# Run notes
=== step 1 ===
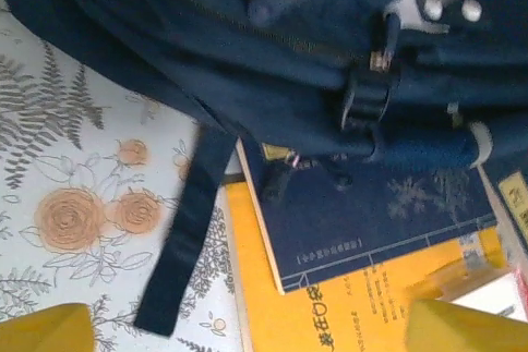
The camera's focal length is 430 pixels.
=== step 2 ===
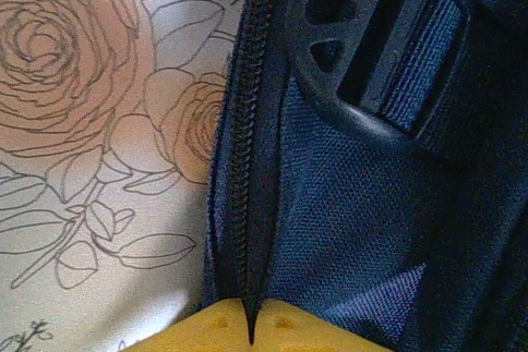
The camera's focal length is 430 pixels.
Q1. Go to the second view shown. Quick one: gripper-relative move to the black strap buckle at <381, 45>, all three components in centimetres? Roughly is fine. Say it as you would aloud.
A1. right by three centimetres / up by five centimetres / forward by three centimetres

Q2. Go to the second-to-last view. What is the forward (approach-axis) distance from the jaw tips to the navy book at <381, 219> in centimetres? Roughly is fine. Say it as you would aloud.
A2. eighteen centimetres

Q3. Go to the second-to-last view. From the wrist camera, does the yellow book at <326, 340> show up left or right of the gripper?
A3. right

